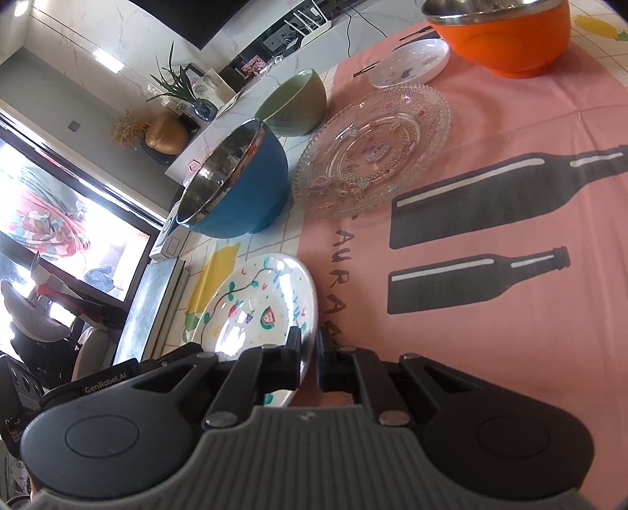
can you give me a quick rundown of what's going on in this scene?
a black gripper is reaching over a tiled surface partly covered by a pink cloth. several bowls and plates are set out on it, with plants and a bright window in the background.
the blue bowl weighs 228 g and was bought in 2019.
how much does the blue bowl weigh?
the blue bowl weighs 228 g.
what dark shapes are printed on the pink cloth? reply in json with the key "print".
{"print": "bottles"}
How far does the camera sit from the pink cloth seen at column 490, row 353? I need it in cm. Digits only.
10.5
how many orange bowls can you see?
there is one orange bowl.
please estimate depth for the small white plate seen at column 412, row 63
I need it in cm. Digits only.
24.7
